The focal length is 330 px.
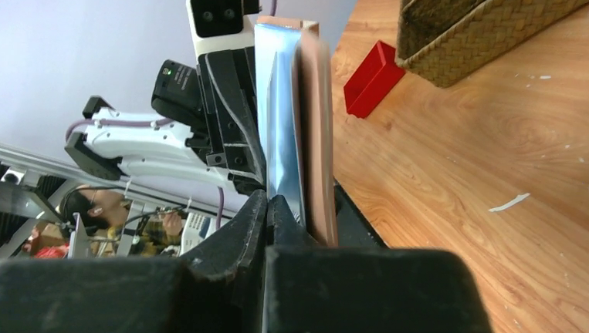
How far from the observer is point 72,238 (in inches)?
26.26

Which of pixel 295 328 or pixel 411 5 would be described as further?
pixel 411 5

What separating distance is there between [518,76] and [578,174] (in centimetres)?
10.6

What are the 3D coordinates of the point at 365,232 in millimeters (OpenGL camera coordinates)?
(88, -82, -417)

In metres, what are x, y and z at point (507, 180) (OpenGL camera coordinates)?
(0.173, -0.011, -0.273)

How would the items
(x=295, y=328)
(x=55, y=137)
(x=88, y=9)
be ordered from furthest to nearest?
(x=55, y=137) → (x=88, y=9) → (x=295, y=328)

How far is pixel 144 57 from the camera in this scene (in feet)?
2.352

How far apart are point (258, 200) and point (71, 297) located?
9.6 cm

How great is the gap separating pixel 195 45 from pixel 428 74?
23.7 centimetres

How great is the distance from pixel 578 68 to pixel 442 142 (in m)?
0.126

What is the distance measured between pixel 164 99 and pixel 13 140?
0.651m

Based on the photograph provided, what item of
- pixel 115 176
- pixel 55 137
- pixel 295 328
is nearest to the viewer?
pixel 295 328

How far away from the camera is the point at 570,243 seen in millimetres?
221

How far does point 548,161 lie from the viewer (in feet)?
0.813

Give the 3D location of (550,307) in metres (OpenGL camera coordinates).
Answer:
(0.165, -0.091, -0.220)

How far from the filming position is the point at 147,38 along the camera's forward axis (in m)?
0.704

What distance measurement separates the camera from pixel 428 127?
0.378m

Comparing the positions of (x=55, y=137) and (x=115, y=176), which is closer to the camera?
(x=115, y=176)

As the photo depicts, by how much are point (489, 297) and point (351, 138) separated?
32.1cm

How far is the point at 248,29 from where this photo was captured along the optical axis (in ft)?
0.935

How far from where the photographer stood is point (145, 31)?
69.8cm

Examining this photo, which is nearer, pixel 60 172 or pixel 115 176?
pixel 115 176

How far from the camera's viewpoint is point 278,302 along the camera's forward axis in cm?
3.1
